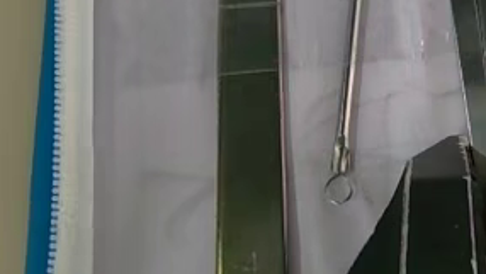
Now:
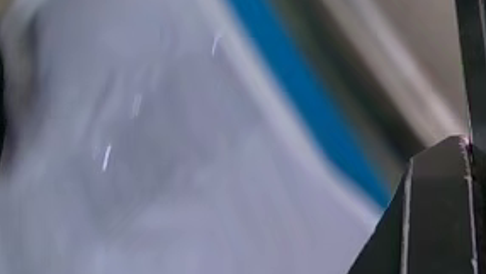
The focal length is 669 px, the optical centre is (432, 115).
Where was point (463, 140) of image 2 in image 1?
on the gripper
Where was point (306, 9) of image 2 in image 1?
out of view
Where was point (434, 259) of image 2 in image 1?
on the gripper
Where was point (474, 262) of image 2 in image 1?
on the gripper
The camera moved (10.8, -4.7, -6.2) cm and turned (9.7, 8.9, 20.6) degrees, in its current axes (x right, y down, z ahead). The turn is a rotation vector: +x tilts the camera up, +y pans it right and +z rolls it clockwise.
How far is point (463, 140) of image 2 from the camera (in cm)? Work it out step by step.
Match in image 1: it moves with the camera, so can't triangulate
Depth ≈ 9.4 cm
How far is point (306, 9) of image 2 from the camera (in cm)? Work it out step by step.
Match in image 1: out of view, so can't triangulate
Depth ≈ 22.5 cm
